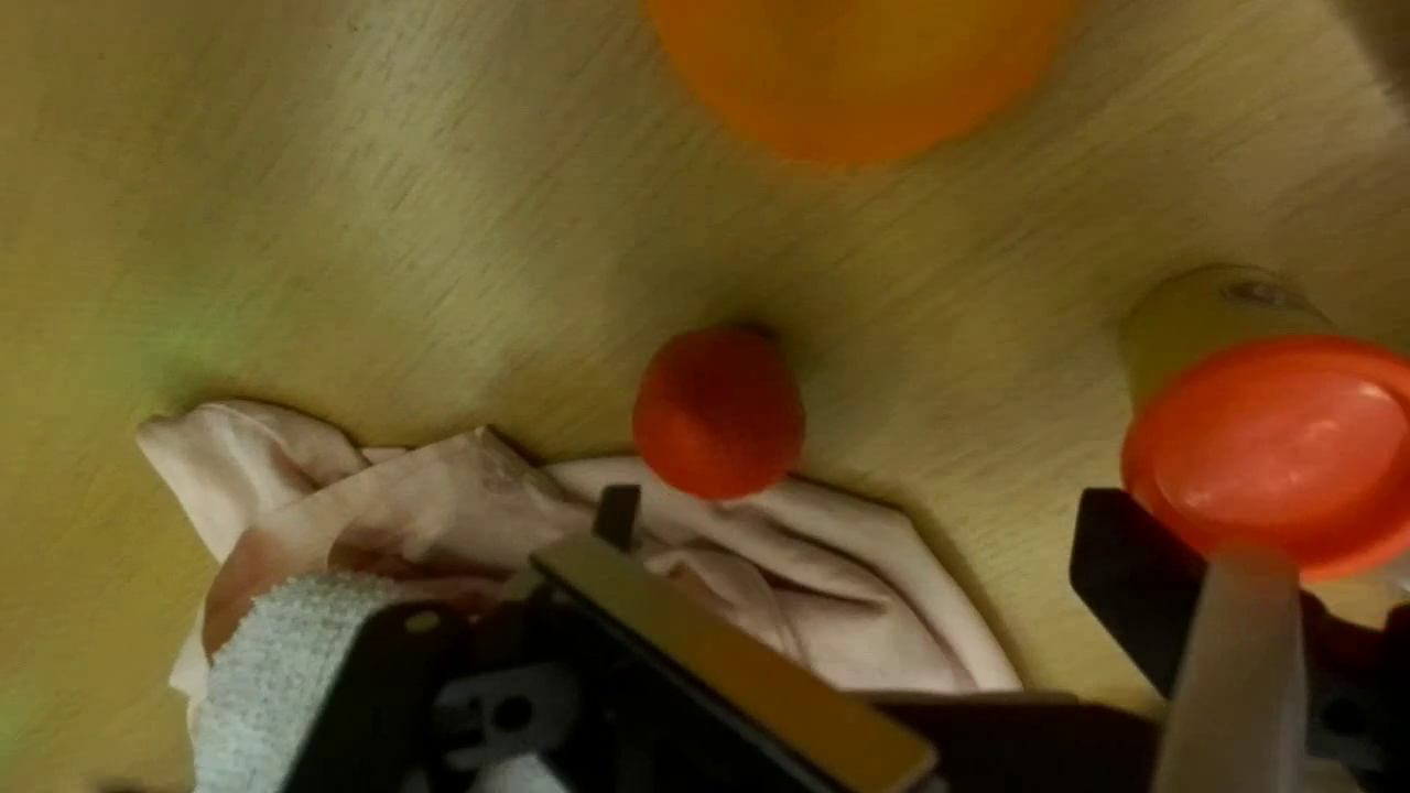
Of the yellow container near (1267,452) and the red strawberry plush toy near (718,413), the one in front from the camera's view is the yellow container.
